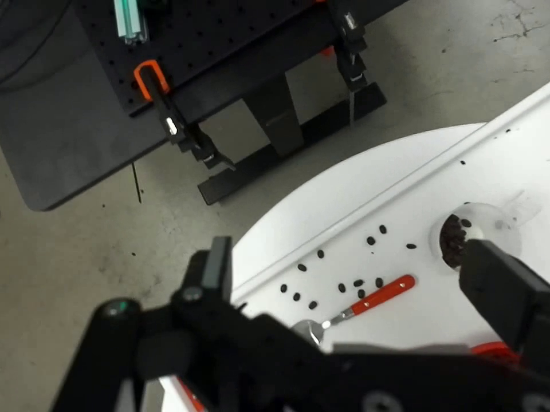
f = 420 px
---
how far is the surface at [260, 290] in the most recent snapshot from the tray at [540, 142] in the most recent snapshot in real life 405 mm
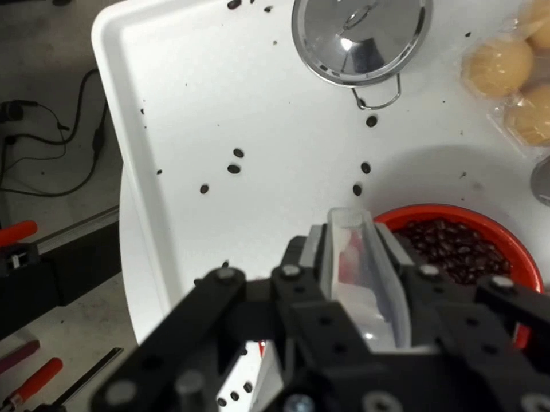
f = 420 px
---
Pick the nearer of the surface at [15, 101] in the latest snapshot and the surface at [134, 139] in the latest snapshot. the surface at [134, 139] in the latest snapshot
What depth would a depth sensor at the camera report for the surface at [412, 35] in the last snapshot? 296 mm
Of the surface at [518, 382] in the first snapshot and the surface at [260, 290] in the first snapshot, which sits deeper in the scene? the surface at [260, 290] in the first snapshot
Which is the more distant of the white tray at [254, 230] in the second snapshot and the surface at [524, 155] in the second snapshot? the white tray at [254, 230] in the second snapshot
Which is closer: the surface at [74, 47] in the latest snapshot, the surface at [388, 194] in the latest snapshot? the surface at [388, 194] in the latest snapshot
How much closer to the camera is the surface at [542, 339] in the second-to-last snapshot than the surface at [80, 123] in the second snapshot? 1261 mm
